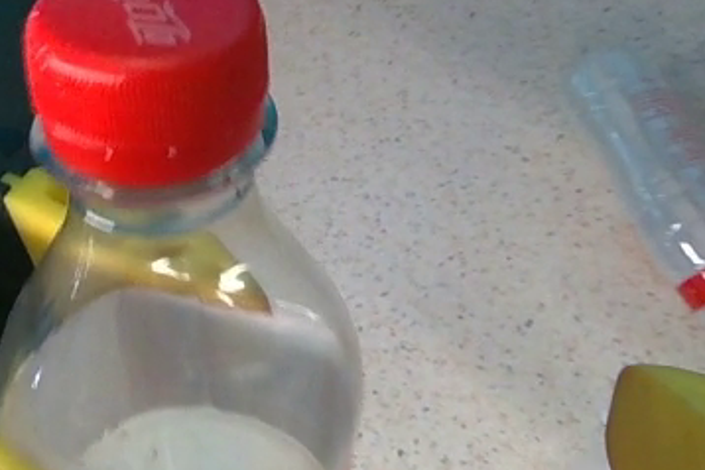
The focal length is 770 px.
the red cap near column 146, row 59 height off gripper centerline, wrist view: Up by 4 cm
the red cap near column 146, row 59 forward offset from the jaw tips along the gripper's axis: 1 cm
required lateral move for the red cap near column 146, row 59: Left
